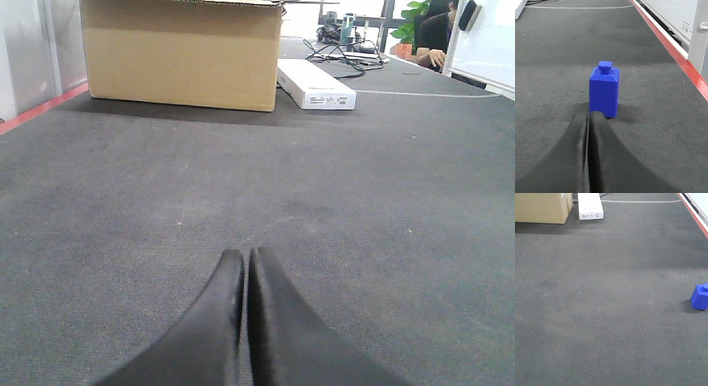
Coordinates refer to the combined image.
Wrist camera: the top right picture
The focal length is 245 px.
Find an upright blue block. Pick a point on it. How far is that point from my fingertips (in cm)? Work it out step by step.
Where the fingertips would meet: at (588, 130), depth: about 12.0 cm
Upright blue block: at (604, 90), depth: about 39.1 cm
Ahead = object depth - fingertip depth = 39.1 - 12.0 = 27.1 cm
Right of the fingertips: about 2.6 cm
Down from the fingertips: about 0.5 cm
Total distance = sqrt(ahead^2 + right^2 + down^2) = sqrt(27.1^2 + 2.6^2 + 0.5^2) = 27.2 cm
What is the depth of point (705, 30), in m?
0.578
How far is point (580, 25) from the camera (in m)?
0.962
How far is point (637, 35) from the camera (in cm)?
84.0
